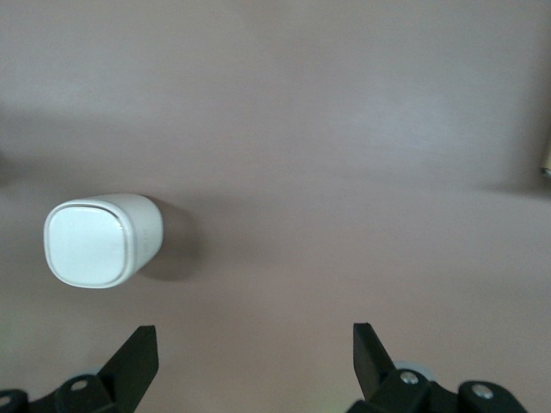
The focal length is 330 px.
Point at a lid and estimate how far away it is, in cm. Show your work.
Location: (84, 243)
Endpoints: (45, 246), (126, 246)
Size in pixels = 126 - 45 = 81 px
Physical size ≈ 12.0 cm
Depth = focal length * physical size / size in pixels = 330 * 12.0 / 81 = 48.9 cm
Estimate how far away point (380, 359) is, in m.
0.109
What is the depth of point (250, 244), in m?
0.590
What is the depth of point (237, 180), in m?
0.572
